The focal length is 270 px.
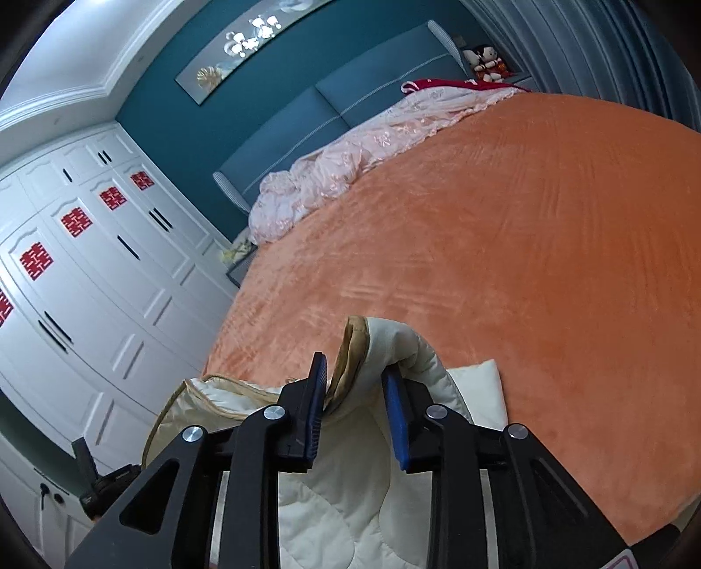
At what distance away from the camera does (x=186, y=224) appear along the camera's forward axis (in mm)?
1857

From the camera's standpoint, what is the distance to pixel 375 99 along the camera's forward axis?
4.465 feet

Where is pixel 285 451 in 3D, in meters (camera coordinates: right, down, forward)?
(-0.019, 0.045, 0.068)

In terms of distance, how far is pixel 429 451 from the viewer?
0.223 feet

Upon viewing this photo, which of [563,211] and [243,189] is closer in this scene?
[563,211]

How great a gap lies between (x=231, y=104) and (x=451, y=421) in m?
2.204

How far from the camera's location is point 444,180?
0.674 meters

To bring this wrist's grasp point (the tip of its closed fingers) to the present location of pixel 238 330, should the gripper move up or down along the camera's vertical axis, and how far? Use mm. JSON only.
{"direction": "down", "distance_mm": 85}

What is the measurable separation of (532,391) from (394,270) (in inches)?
14.14

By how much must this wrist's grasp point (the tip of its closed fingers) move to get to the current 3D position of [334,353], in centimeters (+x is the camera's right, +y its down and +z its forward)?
(-3.1, 6.6, 34.3)

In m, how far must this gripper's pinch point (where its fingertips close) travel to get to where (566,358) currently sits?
0.241

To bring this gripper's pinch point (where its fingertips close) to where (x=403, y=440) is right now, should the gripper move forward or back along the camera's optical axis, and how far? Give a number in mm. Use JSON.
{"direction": "back", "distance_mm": 57}

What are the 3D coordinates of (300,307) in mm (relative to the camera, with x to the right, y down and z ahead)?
(-128, 31, 686)

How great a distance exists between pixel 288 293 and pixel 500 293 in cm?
61.8

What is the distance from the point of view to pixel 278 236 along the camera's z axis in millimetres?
1414

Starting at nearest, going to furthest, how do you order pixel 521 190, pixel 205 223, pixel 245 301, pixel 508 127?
pixel 521 190
pixel 508 127
pixel 245 301
pixel 205 223

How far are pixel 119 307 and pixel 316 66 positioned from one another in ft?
6.374

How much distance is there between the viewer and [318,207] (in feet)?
4.338

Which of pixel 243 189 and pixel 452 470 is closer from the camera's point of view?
pixel 452 470

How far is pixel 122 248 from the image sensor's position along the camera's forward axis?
4.085 feet

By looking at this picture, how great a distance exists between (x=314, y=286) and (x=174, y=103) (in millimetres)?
2132

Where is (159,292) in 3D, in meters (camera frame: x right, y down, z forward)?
(-1.213, -0.020, 1.415)

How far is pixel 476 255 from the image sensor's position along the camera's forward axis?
0.407 metres

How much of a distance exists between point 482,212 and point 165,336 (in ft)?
5.421

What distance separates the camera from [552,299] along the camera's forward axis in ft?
0.871

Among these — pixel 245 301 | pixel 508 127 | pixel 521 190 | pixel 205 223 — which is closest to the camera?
pixel 521 190

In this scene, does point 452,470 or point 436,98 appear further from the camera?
point 436,98
